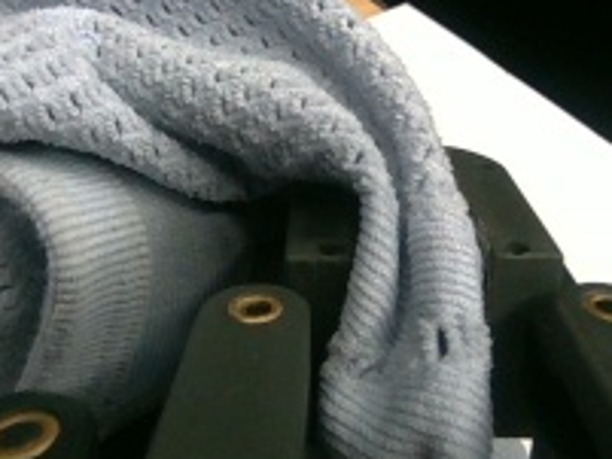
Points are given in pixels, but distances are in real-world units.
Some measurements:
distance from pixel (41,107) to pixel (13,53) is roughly 7 millimetres
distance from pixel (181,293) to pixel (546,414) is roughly 49 millimetres
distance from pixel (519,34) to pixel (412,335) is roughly 1109 millimetres
